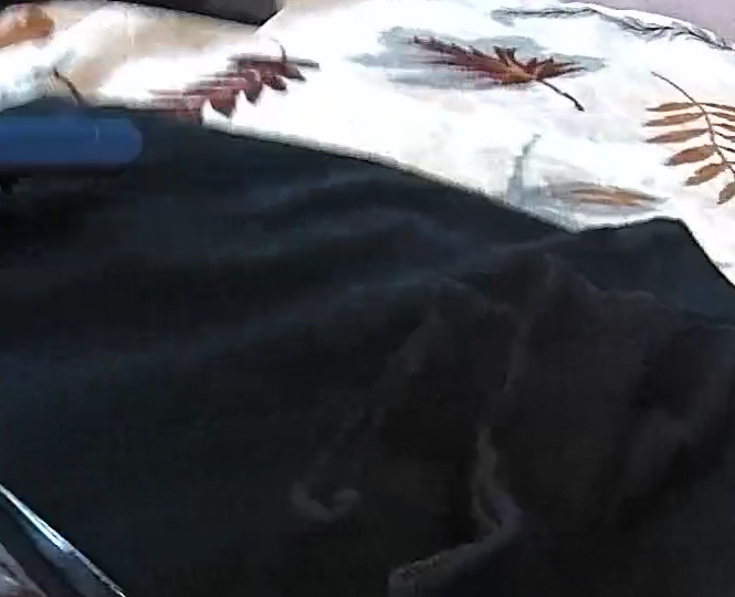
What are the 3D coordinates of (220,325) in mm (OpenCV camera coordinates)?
(-36, 6, 166)

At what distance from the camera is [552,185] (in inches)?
11.70

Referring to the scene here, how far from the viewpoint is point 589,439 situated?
143 mm

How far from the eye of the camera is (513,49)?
433mm

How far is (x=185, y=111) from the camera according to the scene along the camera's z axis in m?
0.352

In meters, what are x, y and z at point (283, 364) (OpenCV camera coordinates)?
(-0.020, 0.015, 0.157)

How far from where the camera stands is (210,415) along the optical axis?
148 mm

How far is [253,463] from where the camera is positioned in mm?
141

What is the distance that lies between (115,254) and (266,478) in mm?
82

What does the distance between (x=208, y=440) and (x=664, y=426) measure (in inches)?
4.11

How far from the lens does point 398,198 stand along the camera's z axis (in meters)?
0.216

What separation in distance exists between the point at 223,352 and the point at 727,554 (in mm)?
126

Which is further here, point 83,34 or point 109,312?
point 83,34

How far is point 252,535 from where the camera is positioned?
0.425 feet

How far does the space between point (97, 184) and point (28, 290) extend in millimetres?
49

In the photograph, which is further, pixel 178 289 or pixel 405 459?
pixel 178 289

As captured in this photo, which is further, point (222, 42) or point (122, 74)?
point (222, 42)
